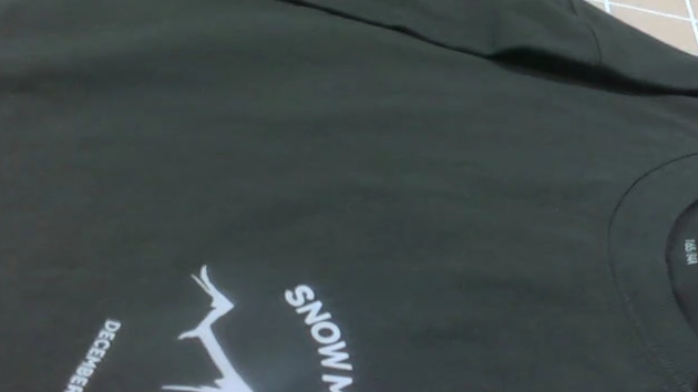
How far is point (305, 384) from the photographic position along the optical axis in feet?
0.97

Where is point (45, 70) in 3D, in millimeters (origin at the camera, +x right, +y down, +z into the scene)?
(-113, -48, 395)

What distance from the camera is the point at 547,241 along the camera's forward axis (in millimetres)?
360

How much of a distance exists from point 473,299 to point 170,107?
0.14 m

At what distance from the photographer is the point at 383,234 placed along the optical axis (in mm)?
352

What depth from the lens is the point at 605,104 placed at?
43.6 centimetres

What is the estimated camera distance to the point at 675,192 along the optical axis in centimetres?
39.0

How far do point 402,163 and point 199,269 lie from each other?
0.10m

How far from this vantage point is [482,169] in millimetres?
388

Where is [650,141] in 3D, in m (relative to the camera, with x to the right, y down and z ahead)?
(0.129, -0.023, 0.418)

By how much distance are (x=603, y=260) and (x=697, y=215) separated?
52 mm

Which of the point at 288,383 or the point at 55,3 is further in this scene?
the point at 55,3

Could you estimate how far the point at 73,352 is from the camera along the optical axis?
0.30 meters

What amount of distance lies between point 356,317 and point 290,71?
13.8cm

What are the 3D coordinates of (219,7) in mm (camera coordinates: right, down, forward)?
(-56, -84, 453)

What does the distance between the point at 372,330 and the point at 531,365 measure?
0.05 metres

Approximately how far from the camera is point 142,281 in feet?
1.05

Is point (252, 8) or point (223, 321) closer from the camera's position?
point (223, 321)

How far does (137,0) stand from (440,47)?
0.13 metres

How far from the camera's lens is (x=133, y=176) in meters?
0.36

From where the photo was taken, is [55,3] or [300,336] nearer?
[300,336]
